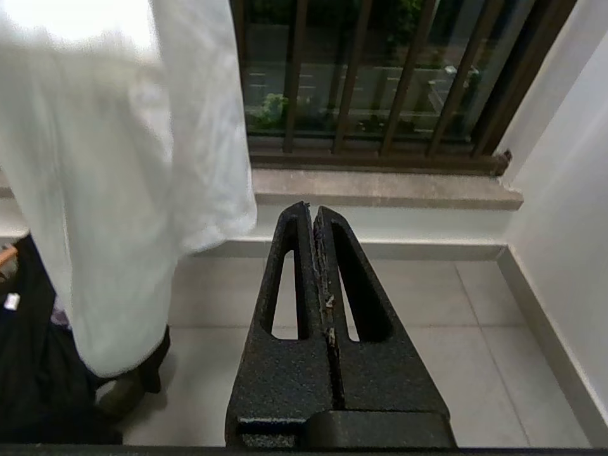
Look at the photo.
Question: How far into the scene is the spot at (559, 360), counting from the camera?
Answer: about 107.6 cm

Question: For this image, is the spot at (361, 52) less than 50 cm away from the camera?
Answer: nope

Question: Quick one: depth of the spot at (587, 116)?
Answer: about 96.5 cm

Question: What's the distance from my viewpoint to the spot at (450, 369)?
Answer: about 106.8 cm

Question: Find the depth of the spot at (456, 259).
Answer: about 131.5 cm

Question: The spot at (323, 160) from the spot at (559, 360), distance?
Answer: about 79.4 cm

Question: Give the depth of the spot at (320, 86) relative to the camera.
Answer: about 101.9 cm

